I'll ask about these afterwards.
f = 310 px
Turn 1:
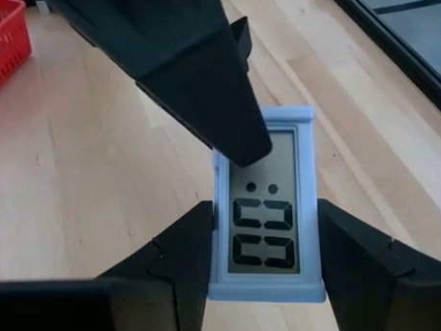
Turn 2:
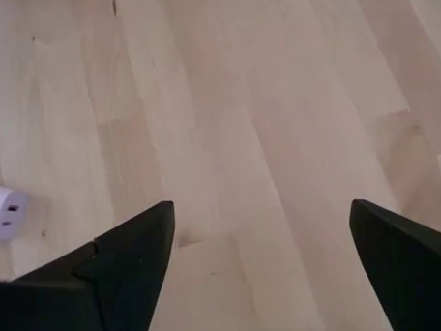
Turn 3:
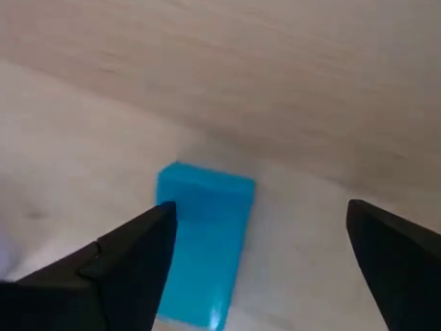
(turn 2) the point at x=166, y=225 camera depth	9.9 centimetres
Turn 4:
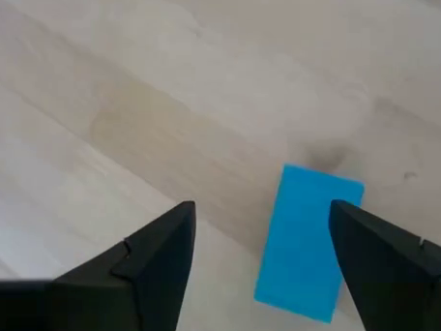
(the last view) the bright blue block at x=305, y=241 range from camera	12.9 centimetres
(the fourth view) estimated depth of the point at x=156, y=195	17.2 centimetres
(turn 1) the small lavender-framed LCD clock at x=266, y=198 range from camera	10.1 centimetres
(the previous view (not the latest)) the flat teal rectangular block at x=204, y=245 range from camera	11.5 centimetres
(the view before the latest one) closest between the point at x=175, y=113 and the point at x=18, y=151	the point at x=175, y=113
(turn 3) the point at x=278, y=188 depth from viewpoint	12.1 centimetres
